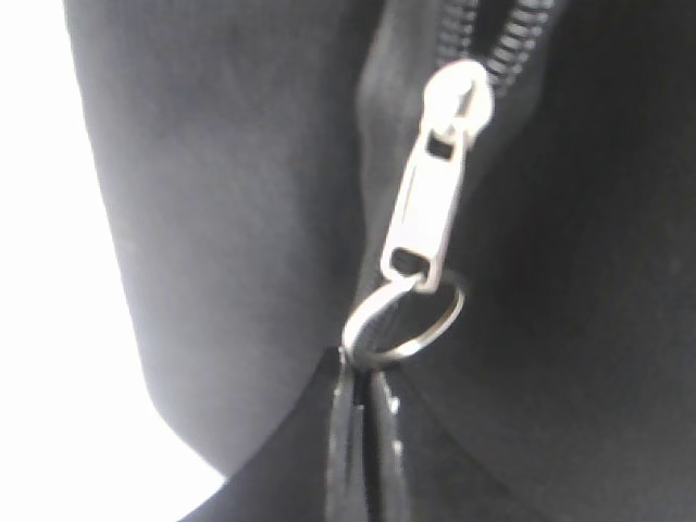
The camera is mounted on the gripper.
Between the spot at (2, 481) and the spot at (260, 504), which is at greater depth?
spot at (2, 481)
Depth reading at the spot at (396, 471), in cm?
7.3
Where along the depth axis is the spot at (372, 370), counting from the camera, in cm?
10.4
Which is nearer to us in this shot, the spot at (2, 406) or the spot at (302, 487)?
spot at (302, 487)
What's the depth of the spot at (330, 437) in this frame, in cm?
8.2
Calculate the distance from the spot at (302, 487) to the spot at (372, 370). Use cm.
3.8
